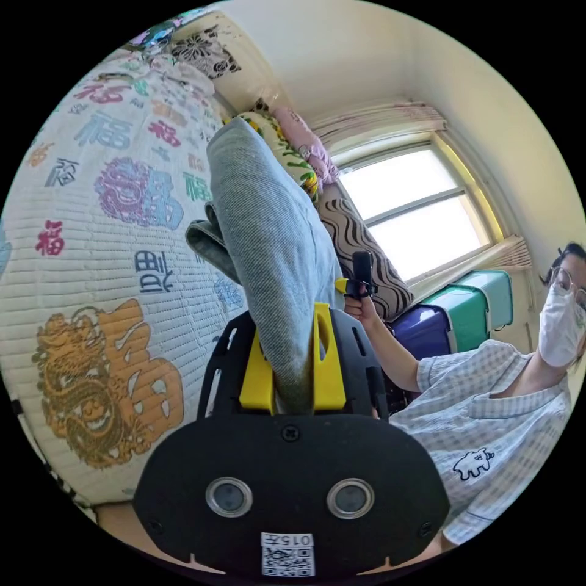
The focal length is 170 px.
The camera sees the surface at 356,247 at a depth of 1.251 metres.
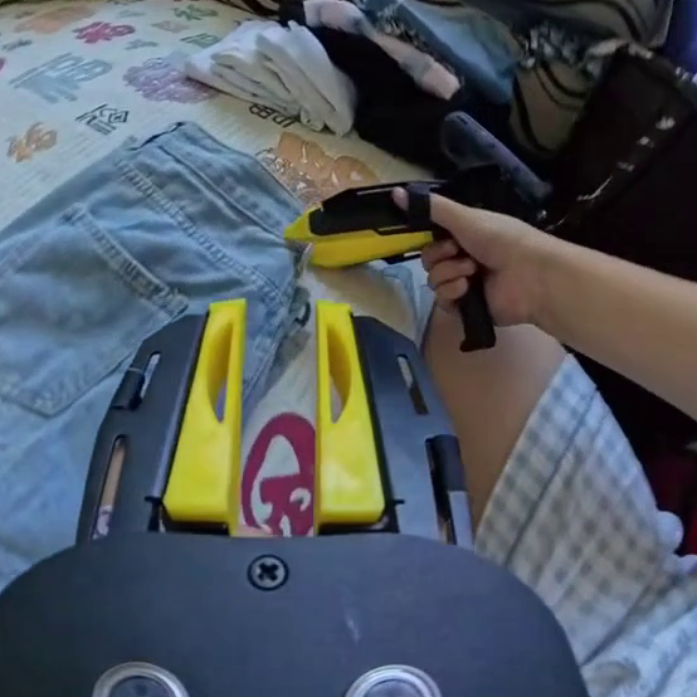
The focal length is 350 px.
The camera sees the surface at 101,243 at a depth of 0.265 metres.
